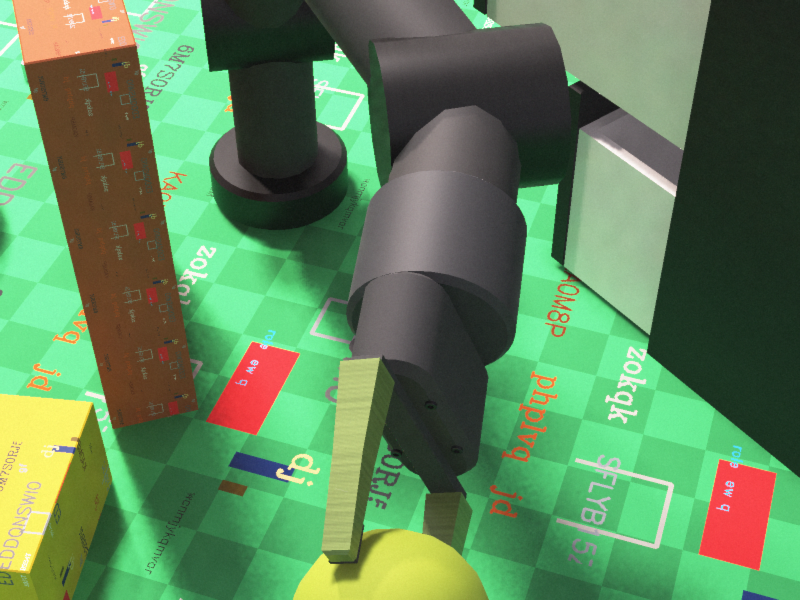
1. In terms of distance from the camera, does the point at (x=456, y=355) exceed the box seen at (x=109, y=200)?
No.
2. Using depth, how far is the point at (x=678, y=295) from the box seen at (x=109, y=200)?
35.9cm.
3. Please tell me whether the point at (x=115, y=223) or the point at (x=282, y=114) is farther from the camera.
The point at (x=282, y=114).
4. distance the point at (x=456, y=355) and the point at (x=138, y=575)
32.0cm.
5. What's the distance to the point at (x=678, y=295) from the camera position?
85.0cm.
